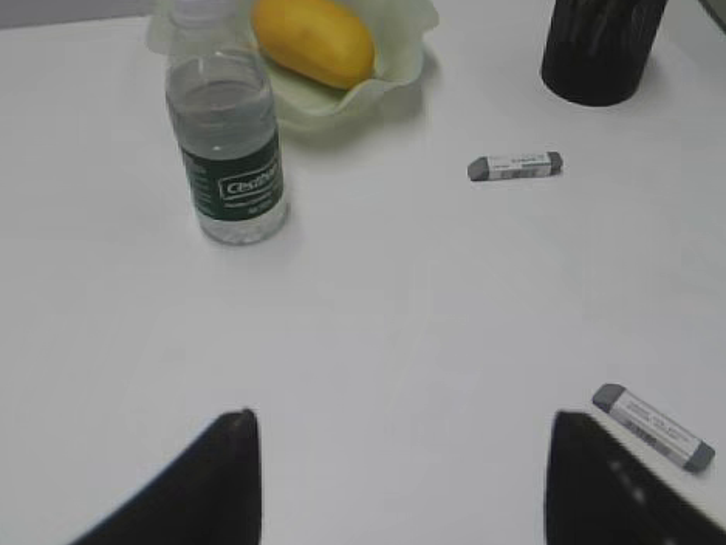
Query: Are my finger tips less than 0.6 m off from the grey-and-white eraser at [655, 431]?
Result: yes
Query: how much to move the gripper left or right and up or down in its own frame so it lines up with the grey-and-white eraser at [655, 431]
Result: 0.140 m to the right, 0.158 m down
